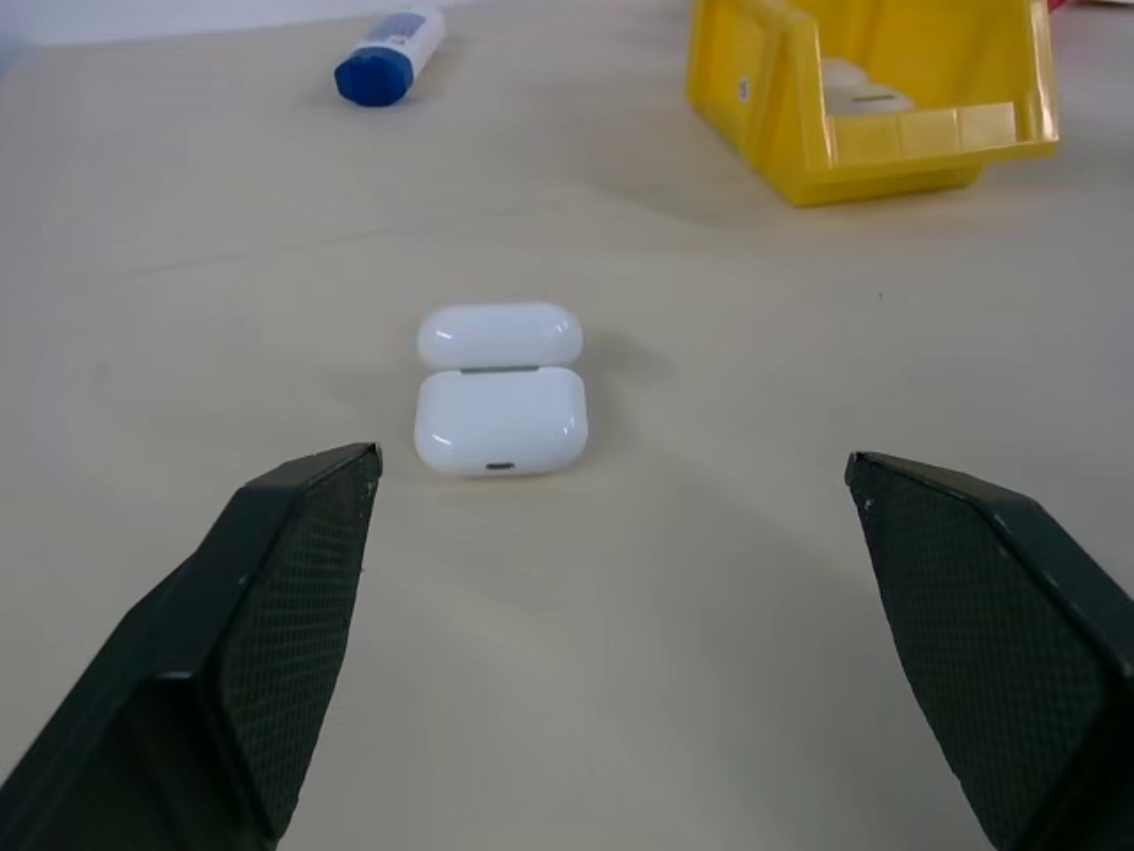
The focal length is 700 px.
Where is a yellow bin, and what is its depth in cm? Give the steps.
Location: (970, 61)
Edges: (693, 102), (1055, 102)
Apparent size = 1055 - 693 = 362 px
Real size ≈ 17.5 cm
Depth = focal length * real size / apparent size = 700 * 17.5 / 362 = 33.8 cm
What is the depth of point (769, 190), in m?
0.33
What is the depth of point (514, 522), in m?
0.19
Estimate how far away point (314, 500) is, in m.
0.08
